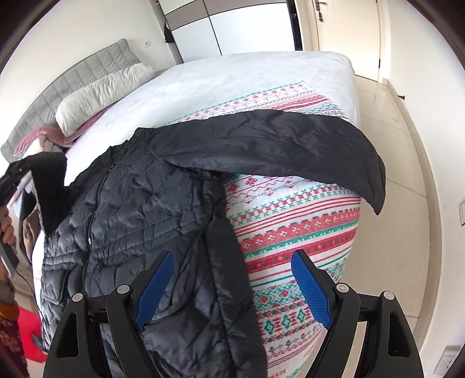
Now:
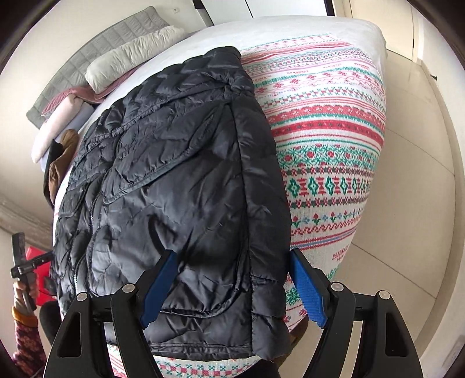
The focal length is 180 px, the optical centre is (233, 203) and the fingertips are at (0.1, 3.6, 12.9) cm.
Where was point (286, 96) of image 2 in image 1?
[261, 206]
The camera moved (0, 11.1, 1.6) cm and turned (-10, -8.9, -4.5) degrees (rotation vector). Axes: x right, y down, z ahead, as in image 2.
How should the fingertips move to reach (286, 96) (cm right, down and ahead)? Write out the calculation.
Match in image 1: (261, 206)
Lens distortion: too large to triangulate
Depth ≈ 20.4 cm
Right of the camera ≈ 7.2 cm
Down from the camera ≈ -14.5 cm
From the fingertips = (right, down, depth) - fingertips = (7.2, -14.5, 20.4) - (0.1, 3.6, 12.9) = (7.1, -18.1, 7.5) cm
Would closing now pinch that exact spot? no
